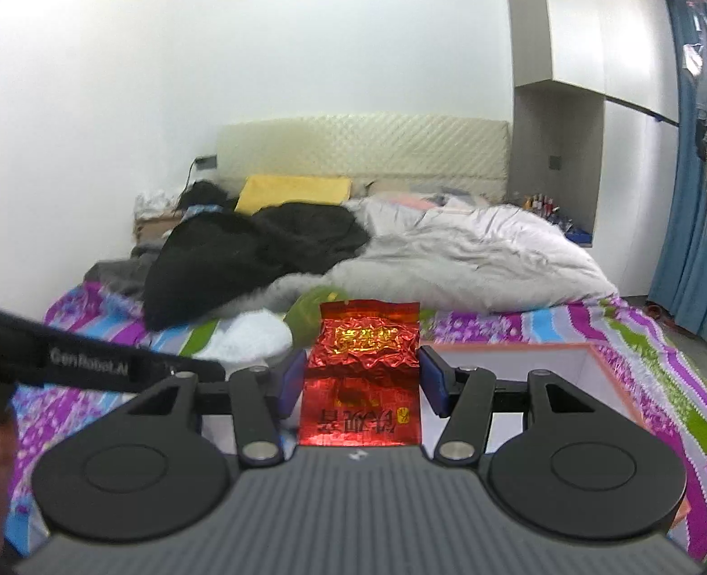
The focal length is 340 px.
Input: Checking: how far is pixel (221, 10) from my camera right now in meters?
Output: 1.53
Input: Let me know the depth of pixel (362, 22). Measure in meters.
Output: 1.57
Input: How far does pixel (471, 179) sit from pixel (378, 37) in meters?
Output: 1.06
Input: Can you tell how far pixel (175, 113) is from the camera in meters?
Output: 1.84
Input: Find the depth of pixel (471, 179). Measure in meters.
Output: 1.86
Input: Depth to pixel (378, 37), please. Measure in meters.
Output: 1.61
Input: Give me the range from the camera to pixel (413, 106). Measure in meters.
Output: 1.77
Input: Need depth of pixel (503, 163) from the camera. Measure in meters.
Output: 1.81
